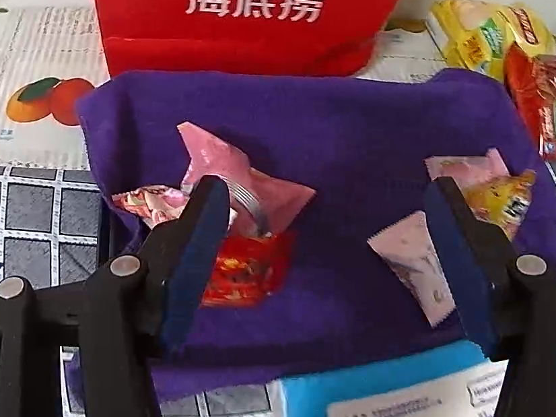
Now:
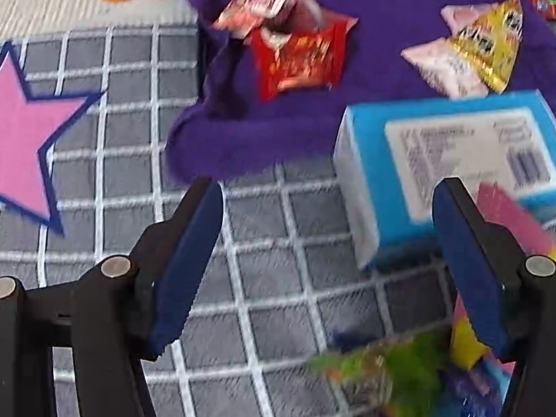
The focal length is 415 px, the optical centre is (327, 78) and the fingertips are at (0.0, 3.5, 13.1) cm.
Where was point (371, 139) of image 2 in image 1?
out of view
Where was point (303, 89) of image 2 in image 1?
[233, 307]
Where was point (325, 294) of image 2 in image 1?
out of view
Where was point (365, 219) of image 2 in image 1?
out of view
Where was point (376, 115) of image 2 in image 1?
[317, 392]
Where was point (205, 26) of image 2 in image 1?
[110, 205]
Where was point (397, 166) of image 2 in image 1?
out of view
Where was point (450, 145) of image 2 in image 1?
out of view
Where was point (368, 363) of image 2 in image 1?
out of view
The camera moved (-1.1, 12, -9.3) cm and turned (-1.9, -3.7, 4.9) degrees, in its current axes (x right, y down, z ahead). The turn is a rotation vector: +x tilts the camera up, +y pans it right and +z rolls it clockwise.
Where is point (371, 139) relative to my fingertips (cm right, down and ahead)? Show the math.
Match in image 1: out of view, so can't triangulate
Estimated depth: about 24.0 cm
Right of the camera = (x - centre x) * depth / focal length = (371 - 327) * 24.0 / 415 = 2.5 cm
Down from the camera = (y - centre y) * depth / focal length = (139 - 78) * 24.0 / 415 = 3.5 cm
Offset = (right, down, depth) - fingertips = (2.5, 3.5, 24.0) - (0.0, 3.5, 13.1) = (2.5, 0.0, 10.9) cm
If I closed now, would that point be between the fingertips? no
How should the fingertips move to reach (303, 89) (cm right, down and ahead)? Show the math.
Match in image 1: (233, 307)
Lens distortion: too large to triangulate
Estimated depth: about 32.5 cm
Right of the camera = (x - centre x) * depth / focal length = (303 - 327) * 32.5 / 415 = -1.9 cm
Down from the camera = (y - centre y) * depth / focal length = (89 - 78) * 32.5 / 415 = 0.9 cm
Offset = (right, down, depth) - fingertips = (-1.9, 0.9, 32.5) - (0.0, 3.5, 13.1) = (-1.9, -2.6, 19.4) cm
If I closed now, would that point be between the fingertips? no
